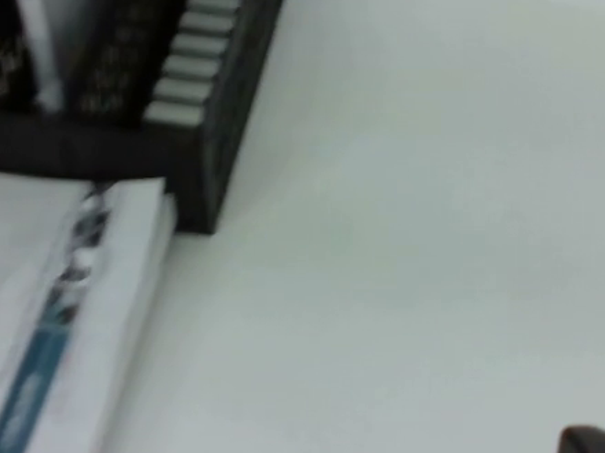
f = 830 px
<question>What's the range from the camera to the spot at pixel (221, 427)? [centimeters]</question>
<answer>46.3 centimeters</answer>
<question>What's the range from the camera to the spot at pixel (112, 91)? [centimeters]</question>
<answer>55.6 centimeters</answer>
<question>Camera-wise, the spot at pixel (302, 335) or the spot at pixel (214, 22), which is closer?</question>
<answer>The spot at pixel (302, 335)</answer>
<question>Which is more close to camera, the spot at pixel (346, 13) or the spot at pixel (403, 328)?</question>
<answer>The spot at pixel (403, 328)</answer>
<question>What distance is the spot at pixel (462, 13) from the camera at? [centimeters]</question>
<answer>66.1 centimeters</answer>
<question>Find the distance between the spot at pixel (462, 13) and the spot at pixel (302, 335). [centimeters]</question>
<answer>31.0 centimeters</answer>
